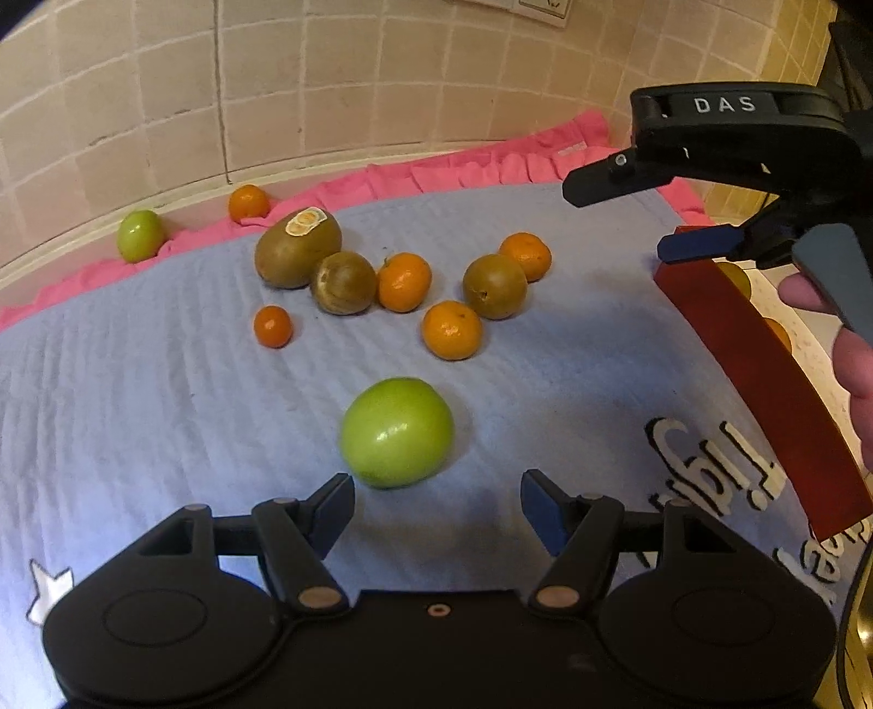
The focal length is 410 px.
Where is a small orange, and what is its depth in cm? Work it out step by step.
Location: (450, 326)
Edge pixels: (420, 331), (482, 331)
Size in pixels = 482 − 420 = 62 px
Physical size ≈ 3.7 cm
Depth = focal length × physical size ÷ size in pixels = 410 × 3.7 ÷ 62 = 24.5 cm
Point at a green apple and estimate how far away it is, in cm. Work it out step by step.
Location: (398, 429)
Edge pixels: (344, 457), (449, 408)
Size in pixels = √((449 − 344)² + (457 − 408)²) = 116 px
Physical size ≈ 5.3 cm
Depth = focal length × physical size ÷ size in pixels = 410 × 5.3 ÷ 116 = 18.7 cm
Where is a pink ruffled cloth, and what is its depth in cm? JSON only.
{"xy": [544, 156], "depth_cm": 45.1}
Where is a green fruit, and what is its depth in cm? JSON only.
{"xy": [286, 259], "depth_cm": 24.5}
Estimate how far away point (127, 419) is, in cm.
18.6
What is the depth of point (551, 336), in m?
0.28
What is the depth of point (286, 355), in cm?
23.2
